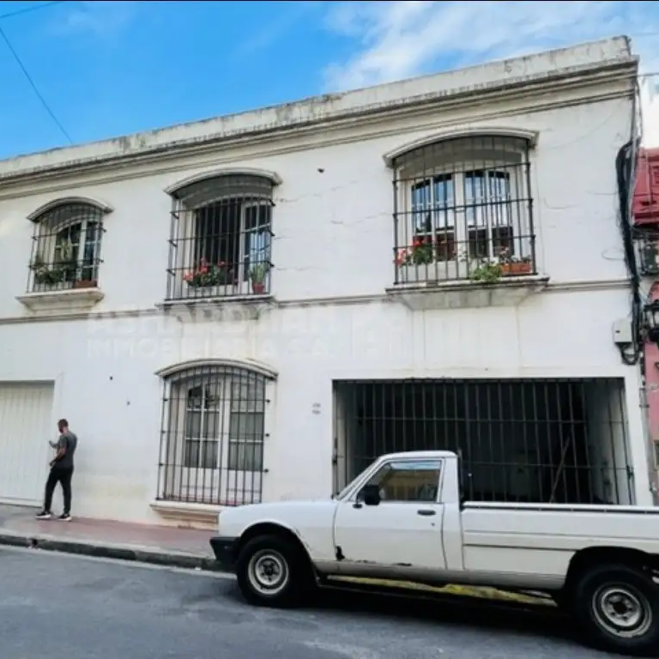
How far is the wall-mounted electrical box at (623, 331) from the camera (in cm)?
769.9
